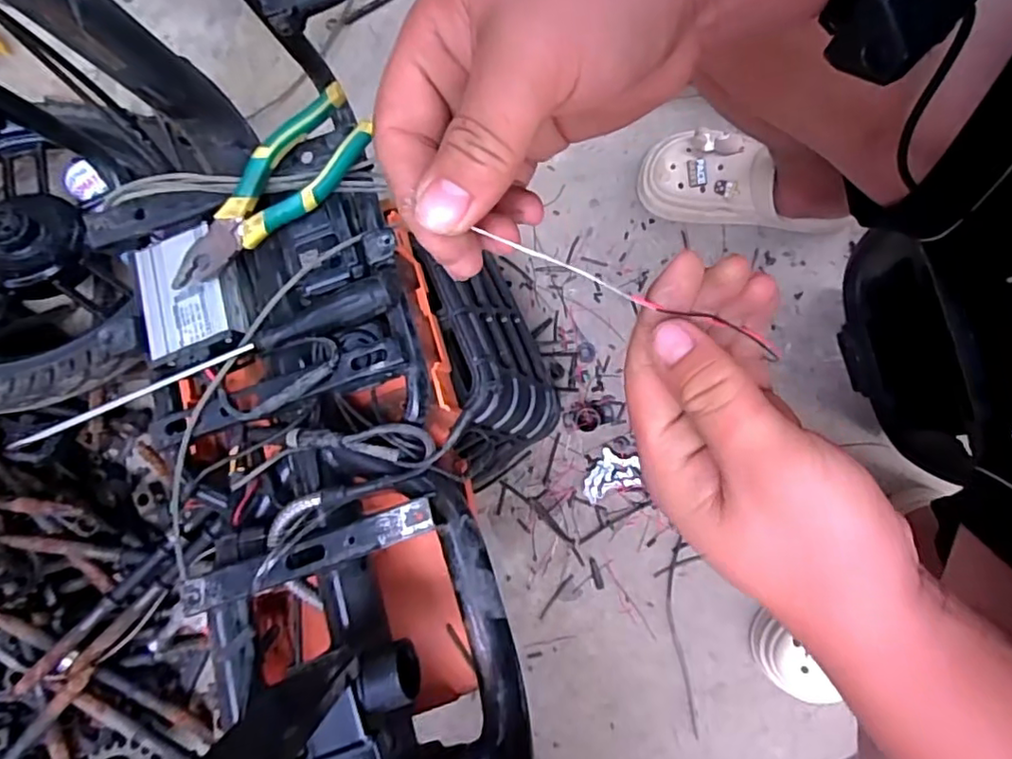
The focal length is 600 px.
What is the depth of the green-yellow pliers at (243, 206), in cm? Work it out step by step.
Edge pixels: (172, 286), (367, 122)
Actual size across the line of sight ≈ 19.7 cm
Size in pixels = √((367 - 172)² + (286 - 122)²) = 255 px
Depth = focal length × actual size / size in pixels = 600 × 19.7 / 255 = 46.4 cm
